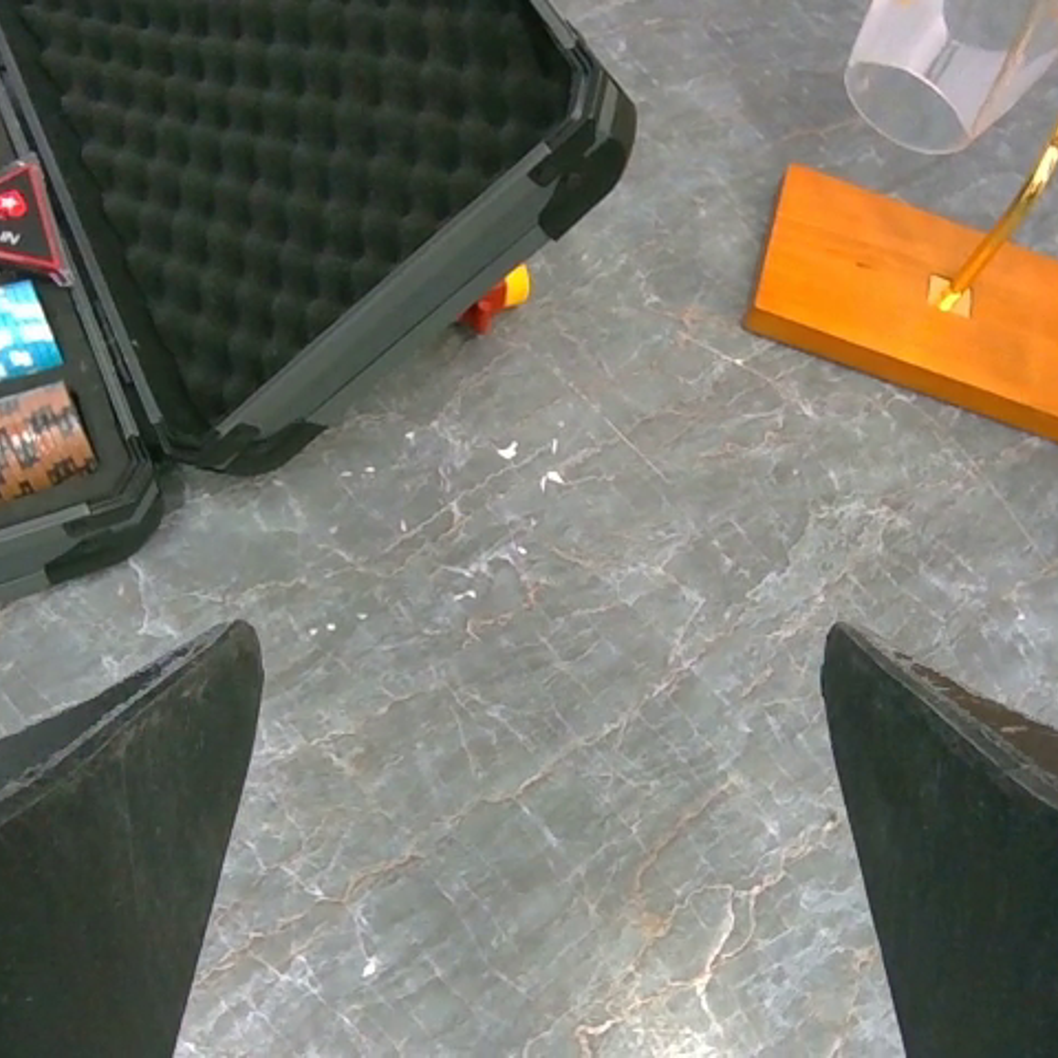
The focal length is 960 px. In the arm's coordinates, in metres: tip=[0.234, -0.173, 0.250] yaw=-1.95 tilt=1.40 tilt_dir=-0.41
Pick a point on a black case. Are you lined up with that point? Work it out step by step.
Black case: at (320, 159)
Spot straight below the gripper: (440, 897)
Gap right in the picture ≈ -0.069 m
Gap up in the picture ≈ 0.249 m
Picture right, in the arm's axes = (cos(yaw), sin(yaw)) = (cos(-1.95), sin(-1.95)) = (-0.370, -0.929)
Picture up, in the arm's axes = (-sin(yaw), cos(yaw)) = (0.929, -0.370)
Move = gap right × picture right + gap up × picture up = -0.069 × (-0.370, -0.929) + 0.249 × (0.929, -0.370) = (0.257, -0.028) m
Target = tip + move = (0.234, -0.173) + (0.257, -0.028) = (0.491, -0.201) m
Length of the move = √(0.257² + (-0.028)²) = 0.259 m
Lined up (within 0.02 m)? 0.259 ≥ 0.02, so no
